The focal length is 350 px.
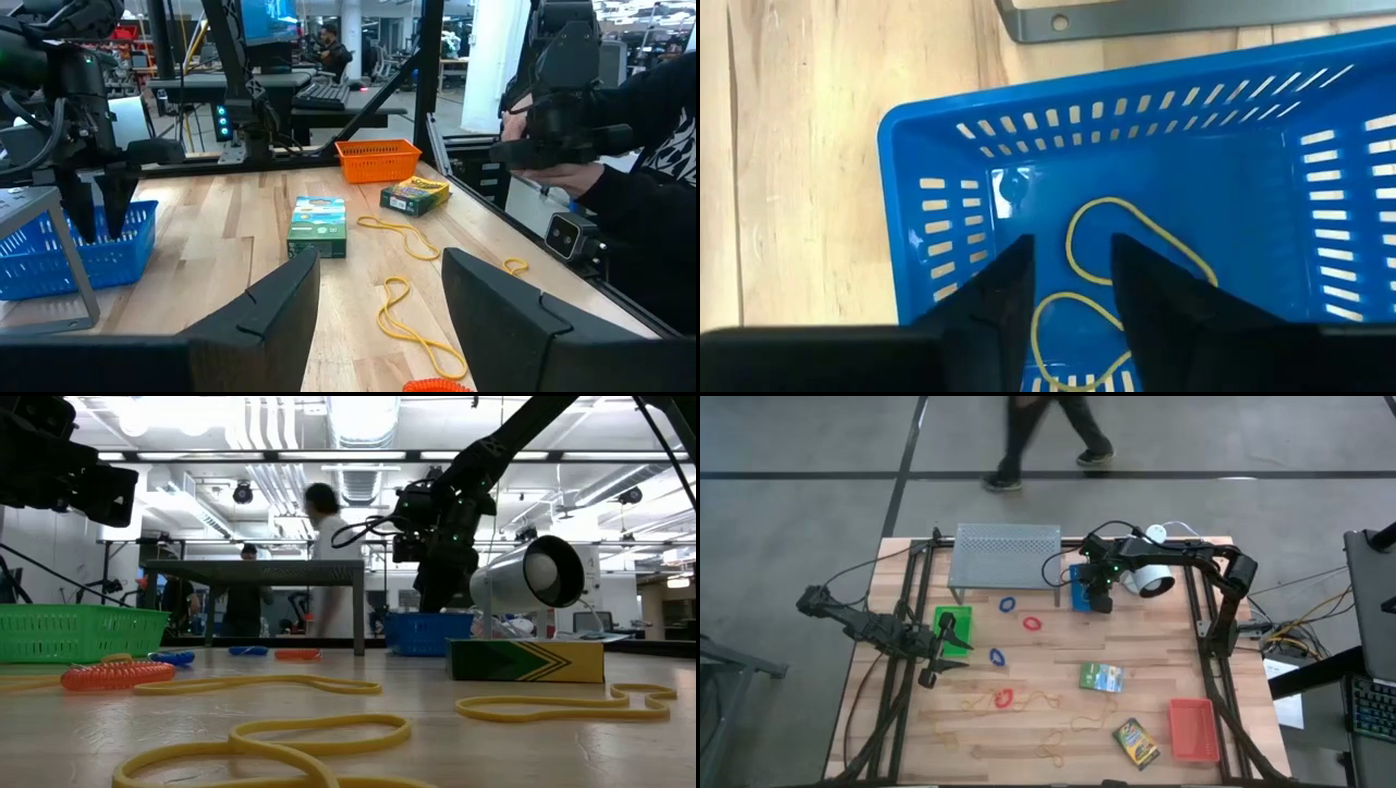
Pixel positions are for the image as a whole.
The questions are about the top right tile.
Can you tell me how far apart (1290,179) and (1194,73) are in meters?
0.079

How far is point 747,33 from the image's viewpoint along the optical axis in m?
0.168

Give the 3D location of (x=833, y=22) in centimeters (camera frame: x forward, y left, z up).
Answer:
(16.3, 9.8, 7.9)

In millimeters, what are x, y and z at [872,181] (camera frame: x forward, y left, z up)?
(161, 79, 6)

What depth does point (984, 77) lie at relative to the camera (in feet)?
0.511

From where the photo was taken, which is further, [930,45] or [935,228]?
[930,45]

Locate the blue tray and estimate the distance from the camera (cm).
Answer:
(1137, 163), 14.5 cm

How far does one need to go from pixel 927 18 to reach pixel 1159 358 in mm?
161

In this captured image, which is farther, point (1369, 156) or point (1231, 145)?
point (1231, 145)

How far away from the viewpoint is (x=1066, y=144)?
136mm

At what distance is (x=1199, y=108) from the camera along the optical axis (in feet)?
0.375

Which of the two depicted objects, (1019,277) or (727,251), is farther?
(727,251)

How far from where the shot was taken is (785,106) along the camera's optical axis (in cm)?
16.5

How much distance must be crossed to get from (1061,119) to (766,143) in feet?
0.485

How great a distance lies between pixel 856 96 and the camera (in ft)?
0.531

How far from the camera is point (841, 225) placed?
16.2 cm

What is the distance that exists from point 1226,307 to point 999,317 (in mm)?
40

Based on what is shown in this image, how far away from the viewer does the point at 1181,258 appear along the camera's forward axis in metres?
0.143
